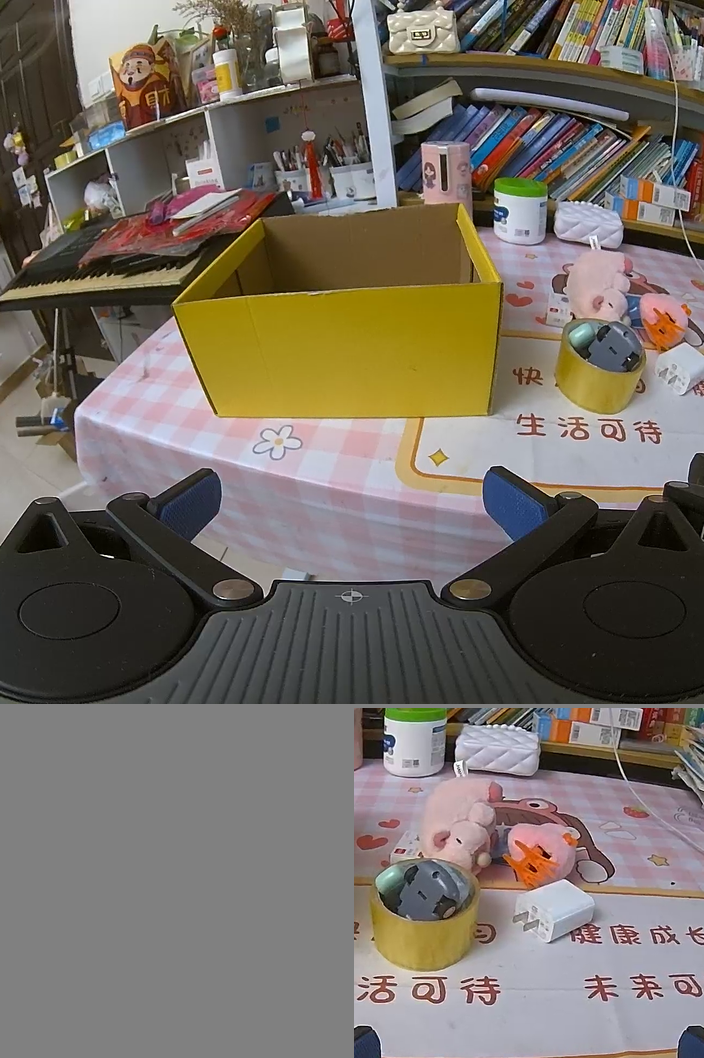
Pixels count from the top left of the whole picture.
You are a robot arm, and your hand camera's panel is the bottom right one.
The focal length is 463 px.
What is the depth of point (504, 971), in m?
0.345
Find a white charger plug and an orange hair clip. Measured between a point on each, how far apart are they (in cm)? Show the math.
White charger plug: pixel (554, 910), depth ≈ 37.1 cm
Orange hair clip: pixel (534, 862), depth ≈ 40.6 cm
Offset in the image plane ≈ 4.6 cm
Depth offset = 40.6 - 37.1 = 3.5 cm
Straight-line distance = √(offset in the image plane² + depth offset²) = √(4.6² + 3.5²) = 5.8 cm
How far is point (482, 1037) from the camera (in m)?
0.292
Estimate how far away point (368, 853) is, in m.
0.453
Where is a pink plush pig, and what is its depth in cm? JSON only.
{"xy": [459, 828], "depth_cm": 40.6}
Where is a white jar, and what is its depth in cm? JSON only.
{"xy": [414, 737], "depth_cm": 60.0}
